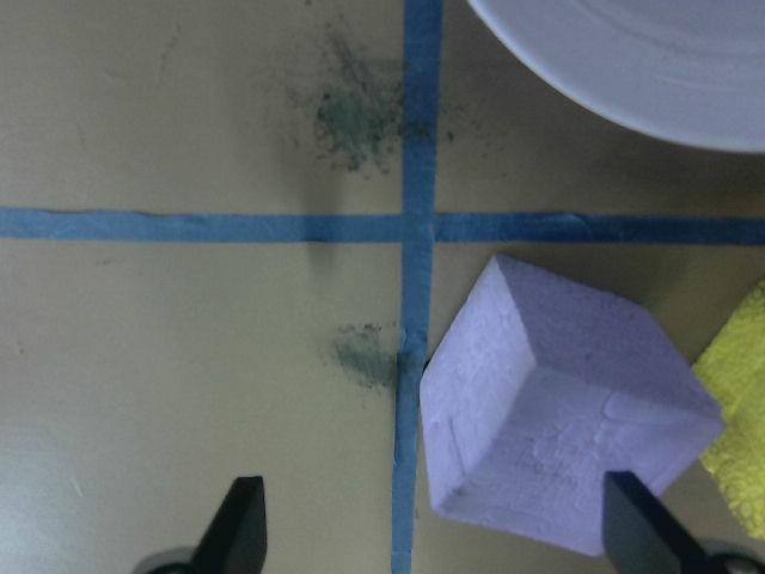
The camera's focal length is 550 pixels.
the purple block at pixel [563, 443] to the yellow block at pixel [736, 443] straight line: 8 cm
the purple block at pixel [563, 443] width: 9 cm
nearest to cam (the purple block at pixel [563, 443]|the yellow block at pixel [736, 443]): the purple block
